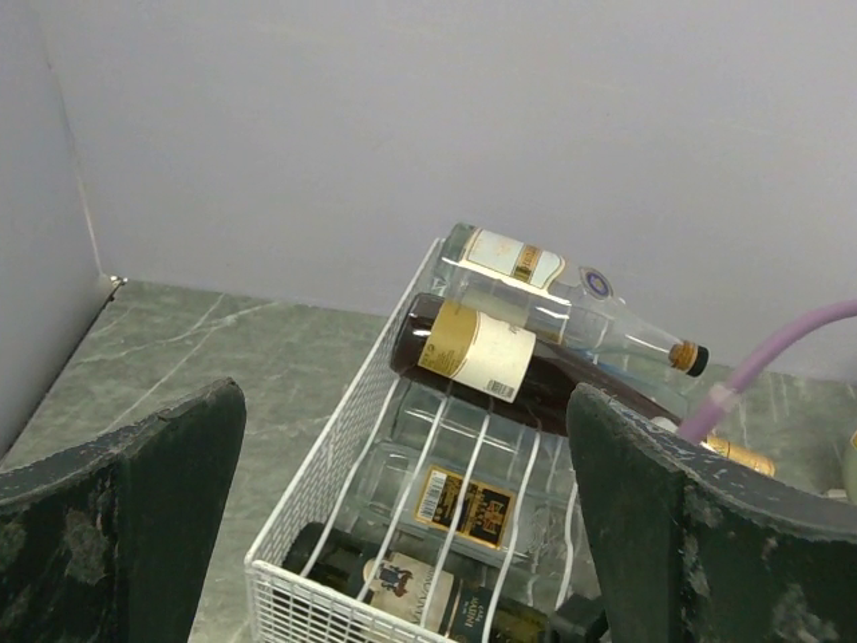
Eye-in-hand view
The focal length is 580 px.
### How far forward of the tool tip is the bottle at (498, 275), along the tool axis (mm)? Return JSON.
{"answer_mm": 272}

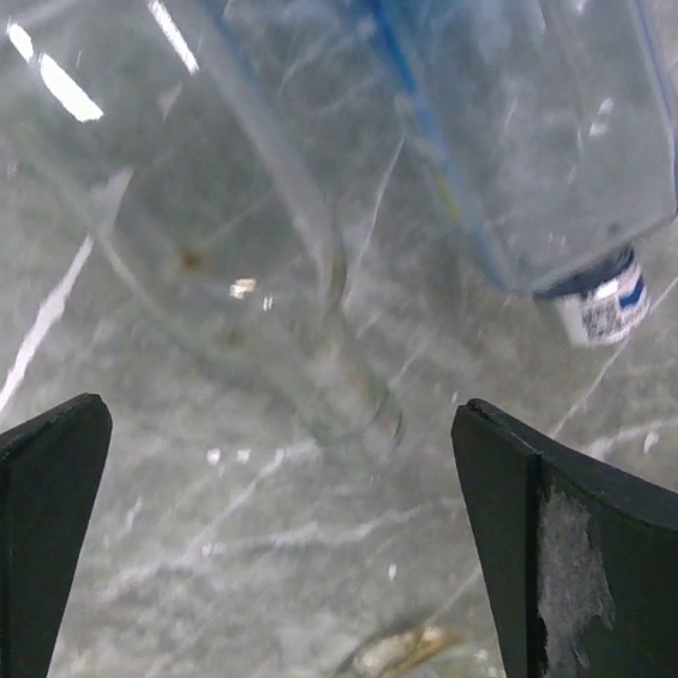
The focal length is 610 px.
### How far forward of the tool tip is the bottle at (110, 81), along the tool axis (mm)? Return JSON.
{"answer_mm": 92}

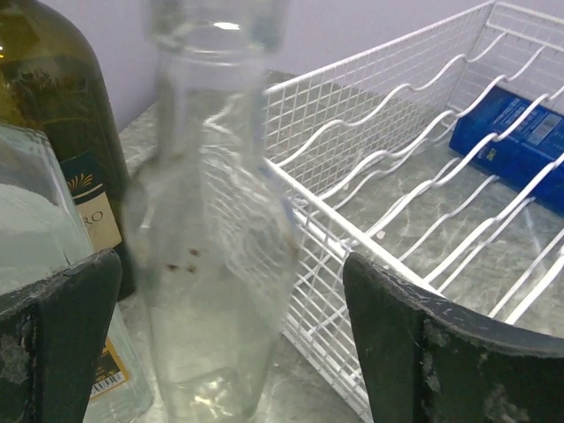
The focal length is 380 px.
### How far forward of the tool tip is the bottle at (18, 61), along the tool axis (mm)? Return JSON.
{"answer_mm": 88}

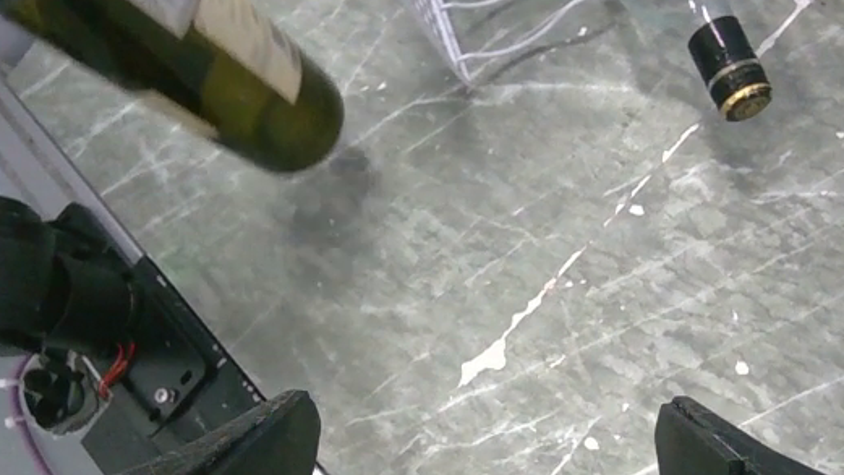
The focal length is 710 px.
### How far forward of the tool tip is the dark cap at (721, 51), along the tool axis (mm)? Return JSON.
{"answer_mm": 263}

